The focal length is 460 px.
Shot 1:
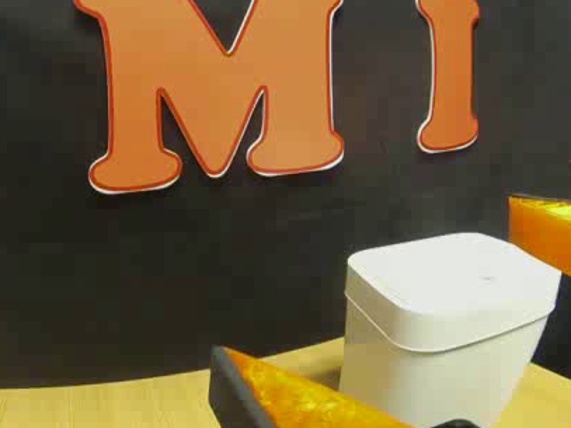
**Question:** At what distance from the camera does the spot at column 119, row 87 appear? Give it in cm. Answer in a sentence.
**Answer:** I'd estimate 46.2 centimeters.

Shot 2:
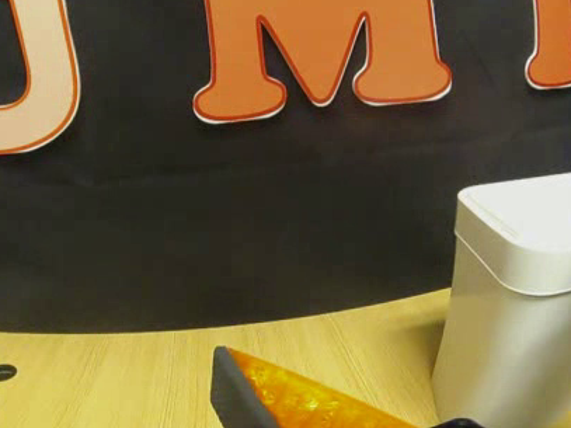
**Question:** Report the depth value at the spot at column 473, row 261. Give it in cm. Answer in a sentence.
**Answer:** The camera is 42.8 centimeters from the spot at column 473, row 261.

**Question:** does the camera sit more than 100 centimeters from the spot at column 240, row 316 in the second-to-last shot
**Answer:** No

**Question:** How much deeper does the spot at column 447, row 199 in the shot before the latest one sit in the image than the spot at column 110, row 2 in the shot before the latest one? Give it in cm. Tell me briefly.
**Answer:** 28.8 centimeters.

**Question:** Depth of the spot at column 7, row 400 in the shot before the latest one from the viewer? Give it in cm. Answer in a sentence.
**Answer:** I'd estimate 50.8 centimeters.

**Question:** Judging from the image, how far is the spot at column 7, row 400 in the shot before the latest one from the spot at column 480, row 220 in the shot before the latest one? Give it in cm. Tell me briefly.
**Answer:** Estimated: 83.3 centimeters.

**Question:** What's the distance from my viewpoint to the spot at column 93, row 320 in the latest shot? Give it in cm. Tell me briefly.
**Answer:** About 62.4 centimeters from the camera.

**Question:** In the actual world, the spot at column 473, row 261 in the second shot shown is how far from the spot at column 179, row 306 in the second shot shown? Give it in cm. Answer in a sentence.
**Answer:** They're about 41.2 centimeters apart.

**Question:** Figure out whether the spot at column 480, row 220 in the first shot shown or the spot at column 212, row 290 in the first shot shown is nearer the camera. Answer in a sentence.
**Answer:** The spot at column 212, row 290 in the first shot shown is closest.

